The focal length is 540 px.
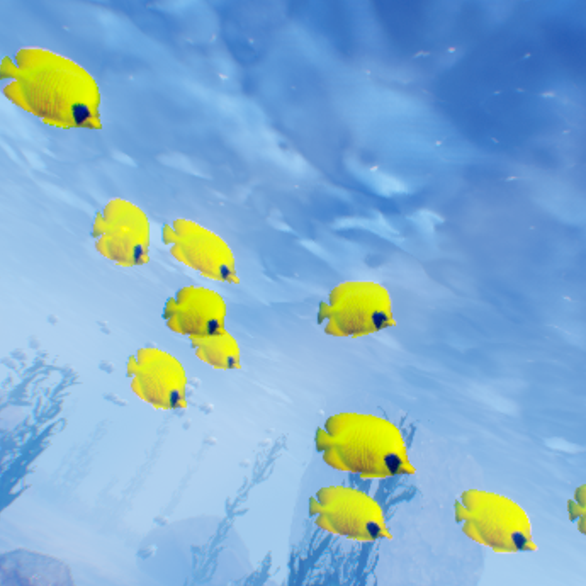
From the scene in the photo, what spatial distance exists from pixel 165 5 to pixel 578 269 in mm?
10967

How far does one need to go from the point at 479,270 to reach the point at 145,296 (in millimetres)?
23910

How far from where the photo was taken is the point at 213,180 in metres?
18.1

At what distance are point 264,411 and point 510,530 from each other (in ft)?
143

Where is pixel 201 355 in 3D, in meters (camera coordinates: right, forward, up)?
(-0.77, 4.88, -0.57)

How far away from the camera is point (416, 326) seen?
62.4 ft

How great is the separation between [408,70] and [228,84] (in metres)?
4.96

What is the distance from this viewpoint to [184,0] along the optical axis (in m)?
12.5

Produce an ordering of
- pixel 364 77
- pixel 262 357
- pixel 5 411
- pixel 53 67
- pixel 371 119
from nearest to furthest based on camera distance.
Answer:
pixel 53 67 < pixel 364 77 < pixel 371 119 < pixel 5 411 < pixel 262 357

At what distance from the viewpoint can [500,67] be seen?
948cm

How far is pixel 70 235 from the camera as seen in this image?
3109 centimetres

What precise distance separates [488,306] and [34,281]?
40742 mm

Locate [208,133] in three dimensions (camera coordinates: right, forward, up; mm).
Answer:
(-2214, 16069, 4337)

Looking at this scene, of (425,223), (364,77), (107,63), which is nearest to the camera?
(364,77)

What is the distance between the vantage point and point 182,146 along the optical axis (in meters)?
17.4

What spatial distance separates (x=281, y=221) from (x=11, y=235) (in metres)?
26.2

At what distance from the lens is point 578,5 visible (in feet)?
26.3

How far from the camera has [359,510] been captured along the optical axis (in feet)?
14.4

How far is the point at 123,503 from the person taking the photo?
128 ft

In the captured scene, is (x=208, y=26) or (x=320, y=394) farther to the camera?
(x=320, y=394)

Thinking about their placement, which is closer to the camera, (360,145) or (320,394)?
(360,145)

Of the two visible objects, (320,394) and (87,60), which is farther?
(320,394)

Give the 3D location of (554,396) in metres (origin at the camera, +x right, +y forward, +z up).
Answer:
(9.28, 17.91, -3.66)
